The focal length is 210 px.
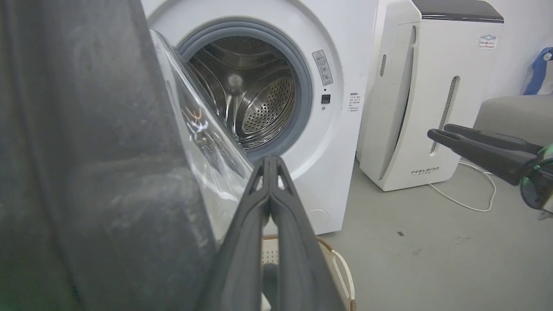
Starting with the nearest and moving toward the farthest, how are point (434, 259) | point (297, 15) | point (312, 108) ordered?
point (297, 15), point (312, 108), point (434, 259)

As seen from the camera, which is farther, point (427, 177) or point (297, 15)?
point (427, 177)

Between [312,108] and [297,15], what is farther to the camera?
[312,108]

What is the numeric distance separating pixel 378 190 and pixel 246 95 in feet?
2.370

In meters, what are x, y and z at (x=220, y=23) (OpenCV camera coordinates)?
(-0.105, -0.250, 0.416)

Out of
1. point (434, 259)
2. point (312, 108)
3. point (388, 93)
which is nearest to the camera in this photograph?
point (312, 108)

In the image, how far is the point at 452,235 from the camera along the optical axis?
71.6 centimetres

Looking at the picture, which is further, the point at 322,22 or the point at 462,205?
the point at 462,205

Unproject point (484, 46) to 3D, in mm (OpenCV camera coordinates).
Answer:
(736, -362, 686)

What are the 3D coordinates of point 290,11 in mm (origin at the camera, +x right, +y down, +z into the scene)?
(35, -283, 424)

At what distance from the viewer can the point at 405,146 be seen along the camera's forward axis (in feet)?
2.688

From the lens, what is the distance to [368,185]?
0.992 meters

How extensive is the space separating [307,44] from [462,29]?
60.1 cm

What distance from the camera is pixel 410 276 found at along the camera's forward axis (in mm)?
596

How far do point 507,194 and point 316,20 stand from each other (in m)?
1.172

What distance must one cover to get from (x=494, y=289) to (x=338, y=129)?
633 millimetres

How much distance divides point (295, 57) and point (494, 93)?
4.531 feet

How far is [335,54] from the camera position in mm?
468

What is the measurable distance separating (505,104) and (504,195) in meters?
0.434

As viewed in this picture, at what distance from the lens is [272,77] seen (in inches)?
30.96

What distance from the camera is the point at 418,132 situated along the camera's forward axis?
79.8 cm

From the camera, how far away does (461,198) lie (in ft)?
2.896

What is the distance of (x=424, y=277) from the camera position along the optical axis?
58.8 cm
